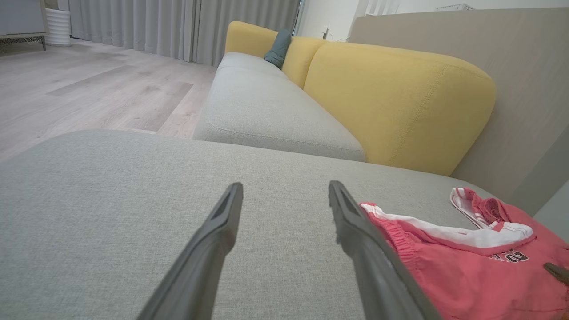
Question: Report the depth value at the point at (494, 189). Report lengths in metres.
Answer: 0.681

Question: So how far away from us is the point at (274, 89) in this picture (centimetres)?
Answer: 104.4

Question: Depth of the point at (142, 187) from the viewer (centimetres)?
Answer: 27.1

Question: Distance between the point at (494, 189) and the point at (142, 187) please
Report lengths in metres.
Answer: 0.957

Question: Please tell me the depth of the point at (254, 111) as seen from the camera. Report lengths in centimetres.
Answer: 69.7

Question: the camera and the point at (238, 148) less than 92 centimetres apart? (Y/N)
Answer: Y

